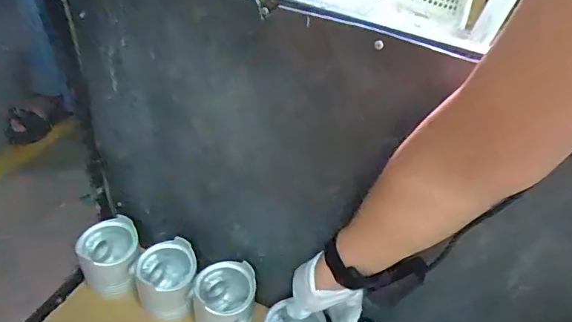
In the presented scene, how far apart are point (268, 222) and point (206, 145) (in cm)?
13.4

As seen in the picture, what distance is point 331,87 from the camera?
432 millimetres

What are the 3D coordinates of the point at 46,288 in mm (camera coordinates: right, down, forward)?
(-557, 296, 1045)

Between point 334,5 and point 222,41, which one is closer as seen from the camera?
point 222,41

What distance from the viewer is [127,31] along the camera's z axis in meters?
0.491

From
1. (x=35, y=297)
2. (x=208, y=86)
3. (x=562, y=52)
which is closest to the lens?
(x=562, y=52)

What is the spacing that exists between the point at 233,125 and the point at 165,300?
0.941ft

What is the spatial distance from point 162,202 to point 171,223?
0.037 m

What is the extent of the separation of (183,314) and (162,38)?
404 mm

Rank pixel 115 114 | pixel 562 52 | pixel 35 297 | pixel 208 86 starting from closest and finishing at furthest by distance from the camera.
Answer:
1. pixel 562 52
2. pixel 208 86
3. pixel 115 114
4. pixel 35 297

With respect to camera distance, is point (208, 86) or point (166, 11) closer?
point (166, 11)

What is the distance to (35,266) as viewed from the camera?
1.044 metres

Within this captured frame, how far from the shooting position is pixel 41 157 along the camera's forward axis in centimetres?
117.0

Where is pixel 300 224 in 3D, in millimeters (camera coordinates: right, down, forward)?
(19, 82, 579)

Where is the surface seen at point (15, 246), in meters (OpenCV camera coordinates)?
(-0.615, 0.195, 1.024)

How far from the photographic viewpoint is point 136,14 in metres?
0.472

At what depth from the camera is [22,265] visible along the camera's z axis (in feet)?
3.374

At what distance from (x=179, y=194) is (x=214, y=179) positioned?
0.207 ft

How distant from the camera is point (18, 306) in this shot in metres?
1.017

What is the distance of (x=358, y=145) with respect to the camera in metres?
0.471

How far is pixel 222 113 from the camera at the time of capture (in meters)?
0.516

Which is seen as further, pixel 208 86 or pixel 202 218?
pixel 202 218

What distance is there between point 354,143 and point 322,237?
160mm
